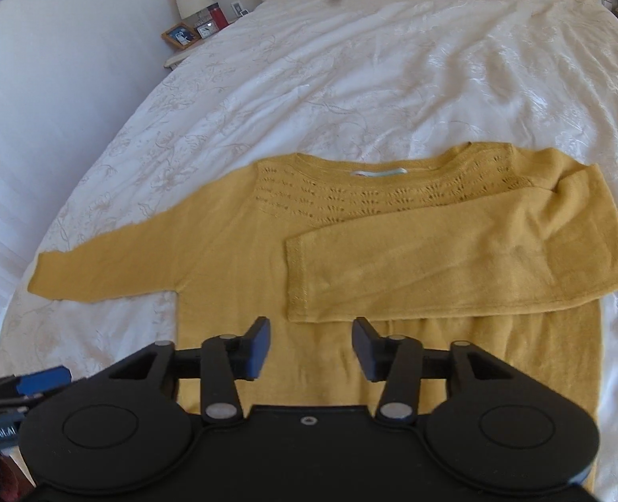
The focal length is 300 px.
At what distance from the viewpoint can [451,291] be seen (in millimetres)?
204

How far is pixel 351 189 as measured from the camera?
282 mm

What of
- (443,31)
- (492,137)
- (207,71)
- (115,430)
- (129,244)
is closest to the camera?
(115,430)

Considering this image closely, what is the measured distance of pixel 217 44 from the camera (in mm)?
666

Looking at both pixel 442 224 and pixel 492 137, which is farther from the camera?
pixel 492 137

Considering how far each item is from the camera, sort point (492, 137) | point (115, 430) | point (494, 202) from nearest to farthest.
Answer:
point (115, 430), point (494, 202), point (492, 137)

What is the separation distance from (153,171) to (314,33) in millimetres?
469

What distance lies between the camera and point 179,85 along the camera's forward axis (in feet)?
1.916

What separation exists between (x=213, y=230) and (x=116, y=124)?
4.194 ft

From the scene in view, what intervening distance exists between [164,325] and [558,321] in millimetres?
359

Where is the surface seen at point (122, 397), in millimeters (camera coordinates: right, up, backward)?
(-44, -34, -53)

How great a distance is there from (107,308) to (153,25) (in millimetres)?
1654

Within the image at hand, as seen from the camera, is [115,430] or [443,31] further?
[443,31]

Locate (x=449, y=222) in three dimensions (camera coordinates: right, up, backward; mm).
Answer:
(118, 24, -229)

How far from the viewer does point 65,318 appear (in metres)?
0.318

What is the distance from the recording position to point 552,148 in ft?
0.709

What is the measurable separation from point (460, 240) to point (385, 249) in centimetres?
6.4

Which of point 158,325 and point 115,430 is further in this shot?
point 158,325

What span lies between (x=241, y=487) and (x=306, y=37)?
72.8cm

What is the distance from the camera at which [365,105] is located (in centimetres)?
34.9

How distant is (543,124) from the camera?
0.244 meters

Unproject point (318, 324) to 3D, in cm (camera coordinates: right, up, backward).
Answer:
(0.7, -5.8, -22.9)

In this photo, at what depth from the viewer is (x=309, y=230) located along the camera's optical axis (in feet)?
0.895
